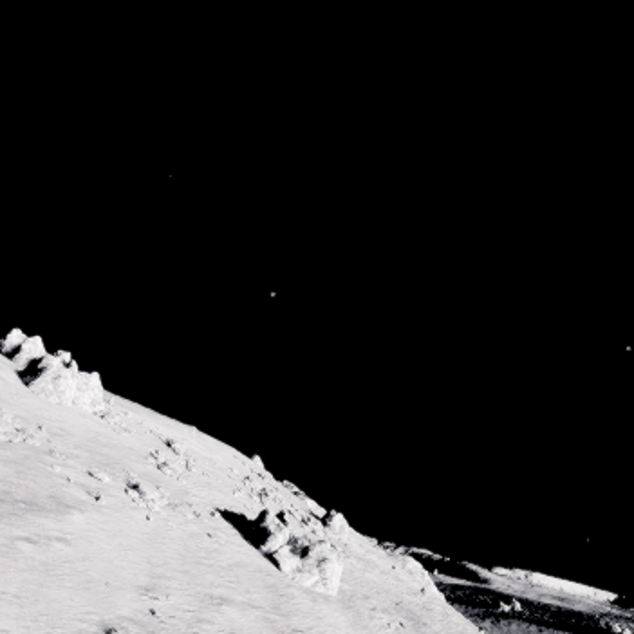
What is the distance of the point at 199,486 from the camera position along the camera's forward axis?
40101 millimetres

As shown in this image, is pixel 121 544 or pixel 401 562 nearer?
pixel 121 544

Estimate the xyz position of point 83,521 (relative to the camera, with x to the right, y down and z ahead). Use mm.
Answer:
(-10257, 9037, 23151)

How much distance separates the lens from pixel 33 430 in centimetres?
3118

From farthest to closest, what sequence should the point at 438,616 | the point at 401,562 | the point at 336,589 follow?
the point at 401,562 → the point at 438,616 → the point at 336,589

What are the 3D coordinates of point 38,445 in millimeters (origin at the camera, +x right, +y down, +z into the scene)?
(-15249, 7076, 29151)

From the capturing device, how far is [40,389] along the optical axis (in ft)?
128

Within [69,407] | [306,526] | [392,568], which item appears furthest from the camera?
[392,568]

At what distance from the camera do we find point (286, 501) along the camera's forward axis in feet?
188

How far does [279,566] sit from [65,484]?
1314 cm

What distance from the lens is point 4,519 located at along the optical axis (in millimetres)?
19429

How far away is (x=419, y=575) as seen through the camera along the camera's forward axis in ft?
236

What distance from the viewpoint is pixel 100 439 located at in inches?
1451

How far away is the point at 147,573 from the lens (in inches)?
841

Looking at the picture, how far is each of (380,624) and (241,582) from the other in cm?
1101

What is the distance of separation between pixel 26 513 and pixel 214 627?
8.80 meters

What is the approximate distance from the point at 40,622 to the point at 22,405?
76.7 ft

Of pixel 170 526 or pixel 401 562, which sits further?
pixel 401 562

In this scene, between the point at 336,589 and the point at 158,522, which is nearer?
the point at 158,522

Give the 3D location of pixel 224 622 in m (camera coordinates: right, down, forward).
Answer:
(-3.58, 12.10, 20.76)

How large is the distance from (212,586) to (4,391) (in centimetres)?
2133

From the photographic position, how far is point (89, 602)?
55.3 ft

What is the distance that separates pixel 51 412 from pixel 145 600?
2146 cm
